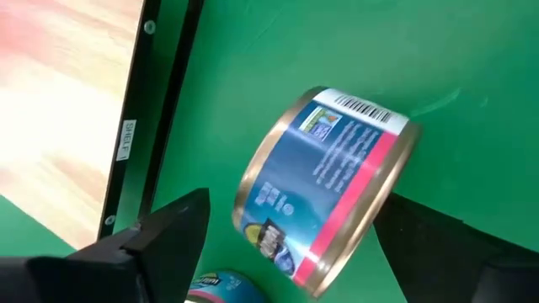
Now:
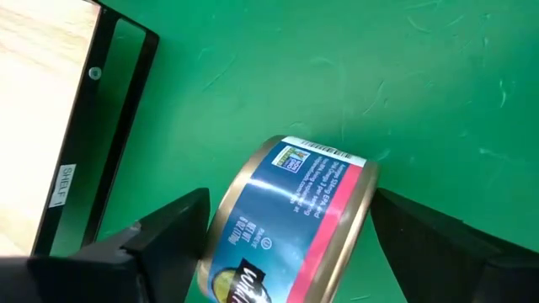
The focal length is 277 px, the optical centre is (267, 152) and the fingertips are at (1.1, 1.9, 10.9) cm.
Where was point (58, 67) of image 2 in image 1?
[116, 24]
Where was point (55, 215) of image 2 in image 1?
[121, 169]
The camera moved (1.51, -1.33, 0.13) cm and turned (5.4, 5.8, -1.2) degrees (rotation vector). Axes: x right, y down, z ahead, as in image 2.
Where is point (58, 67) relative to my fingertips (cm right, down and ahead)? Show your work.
In image 1: (116, 24)
Lens distortion: small
With the camera's turn undone = (116, 24) rotated by (-5.4, -5.8, 1.2) degrees = (87, 44)
Shift in x = 87 − 58 = 29 px
Pixels from centre = 87 − 267 = -180 px
Depth = (focal length × move right − pixels from centre × move ahead) / shift = (277 × 1.51 − (-180) × 0.13) / 29 = (418.27 − (-23.4)) / 29 = 441.67 / 29 = 15.2 cm
Right of the camera = (x − centre x) × depth / focal length = (58 − 267) × 15.2 / 277 = -11.5 cm
Down from the camera = (y − centre y) × depth / focal length = (67 − 152) × 15.2 / 277 = -4.7 cm
From the fingertips = (right, down, depth) − fingertips = (-11.5, -4.7, 15.2) − (1.1, 1.9, 10.9) = (-12.6, -6.6, 4.3) cm
Is that point where the fingertips would close? no
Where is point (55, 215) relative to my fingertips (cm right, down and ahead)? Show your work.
In image 1: (121, 169)
Lens distortion: small
With the camera's turn undone = (121, 169) rotated by (-5.4, -5.8, 1.2) degrees = (81, 194)
Shift in x = 81 − 55 = 26 px
Pixels from centre = 81 − 267 = -186 px
Depth = (focal length × move right − pixels from centre × move ahead) / shift = (277 × 1.51 − (-186) × 0.13) / 26 = (418.27 − (-24.18)) / 26 = 442.45 / 26 = 17.0 cm
Right of the camera ≈ -13.2 cm
Down from the camera ≈ 3.9 cm
From the fingertips = (right, down, depth) − fingertips = (-13.2, 3.9, 17.0) − (1.1, 1.9, 10.9) = (-14.3, 2.0, 6.1) cm
Is that point where the fingertips would close? no
